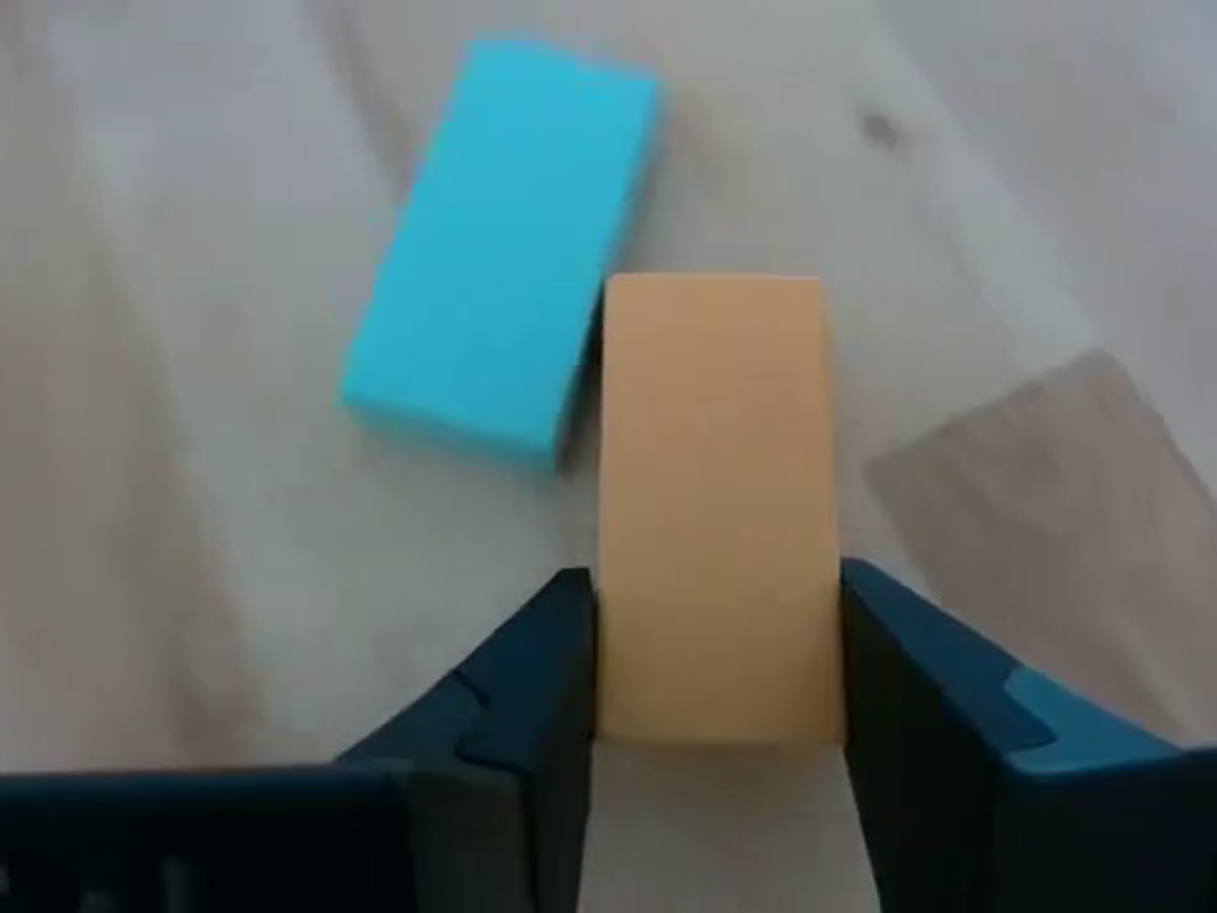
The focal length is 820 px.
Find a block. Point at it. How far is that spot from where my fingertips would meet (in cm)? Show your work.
Where the fingertips would meet: at (700, 609), depth ≈ 11.0 cm
Block: at (721, 549), depth ≈ 9.9 cm
Forward = object depth - fingertip depth = 9.9 - 11.0 = -1.1 cm
Right of the fingertips ≈ 0.2 cm
Down from the fingertips ≈ -0.9 cm
Straight-line distance = sqrt(forward^2 + right^2 + down^2) = sqrt((-1.1)^2 + 0.2^2 + (-0.9)^2) = 1.4 cm
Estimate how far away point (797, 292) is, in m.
0.109
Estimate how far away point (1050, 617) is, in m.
0.113
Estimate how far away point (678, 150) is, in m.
0.134
